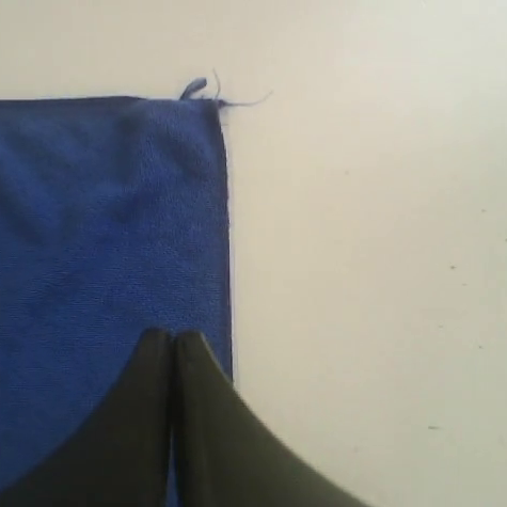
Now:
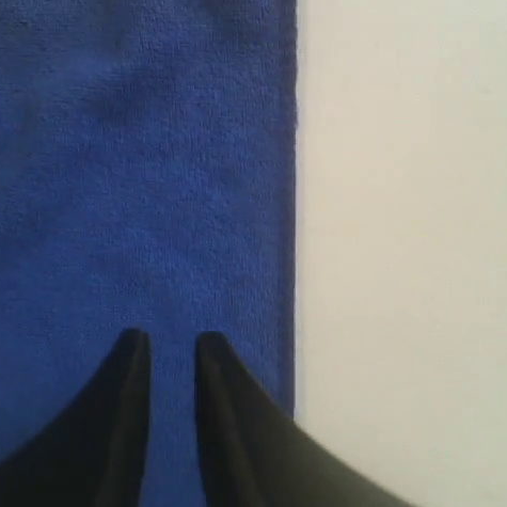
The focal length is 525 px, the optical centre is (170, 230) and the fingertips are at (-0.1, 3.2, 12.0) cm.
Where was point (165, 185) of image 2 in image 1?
[152, 258]
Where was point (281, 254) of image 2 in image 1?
[223, 301]
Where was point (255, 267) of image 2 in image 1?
[208, 309]
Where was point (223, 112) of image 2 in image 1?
[187, 217]
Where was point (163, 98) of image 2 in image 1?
[152, 209]
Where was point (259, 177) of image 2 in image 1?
[208, 254]
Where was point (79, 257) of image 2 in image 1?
[97, 304]
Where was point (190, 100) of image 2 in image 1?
[167, 210]
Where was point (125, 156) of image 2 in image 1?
[127, 241]
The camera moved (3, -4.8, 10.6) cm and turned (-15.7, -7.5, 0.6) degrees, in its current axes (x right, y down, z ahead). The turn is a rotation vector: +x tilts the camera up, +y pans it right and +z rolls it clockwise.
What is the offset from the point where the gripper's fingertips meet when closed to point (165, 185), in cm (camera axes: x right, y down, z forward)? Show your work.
Match in image 1: (152, 258)
Lens distortion: small
With the camera's turn undone = (152, 258) rotated by (15.7, 7.5, -0.6) degrees = (221, 112)
Parallax in y = 112 - 185 = -73 px
Pixels from centre = 112 - 230 = -118 px
Depth = (focal length * move down - pixels from centre * move ahead) / parallax = (525 * (-4.8) - (-118) * 10.6) / (-73) = (-2520 - (-1250.8)) / (-73) = -1269.2 / (-73) = 17.4 cm
Right of the camera = (x - centre x) * depth / focal length = (165 - 170) * 17.4 / 525 = -0.2 cm
Down from the camera = (y - centre y) * depth / focal length = (185 - 230) * 17.4 / 525 = -1.5 cm
Offset = (right, down, depth) - fingertips = (-0.2, -1.5, 17.4) - (-0.1, 3.2, 12.0) = (-0.1, -4.7, 5.4) cm
Is that point where the fingertips would close? no
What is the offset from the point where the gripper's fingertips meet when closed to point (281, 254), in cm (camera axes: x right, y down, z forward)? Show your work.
Match in image 1: (223, 301)
Lens distortion: small
With the camera's turn undone = (223, 301) rotated by (15.7, 7.5, -0.6) degrees = (294, 155)
Parallax in y = 155 - 254 = -99 px
Pixels from centre = 155 - 230 = -75 px
Depth = (focal length * move down - pixels from centre * move ahead) / parallax = (525 * (-4.8) - (-75) * 10.6) / (-99) = (-2520 - (-795)) / (-99) = -1725 / (-99) = 17.4 cm
Right of the camera = (x - centre x) * depth / focal length = (281 - 170) * 17.4 / 525 = 3.7 cm
Down from the camera = (y - centre y) * depth / focal length = (254 - 230) * 17.4 / 525 = 0.8 cm
Offset = (right, down, depth) - fingertips = (3.7, 0.8, 17.4) - (-0.1, 3.2, 12.0) = (3.8, -2.4, 5.4) cm
Is that point where the fingertips would close? no
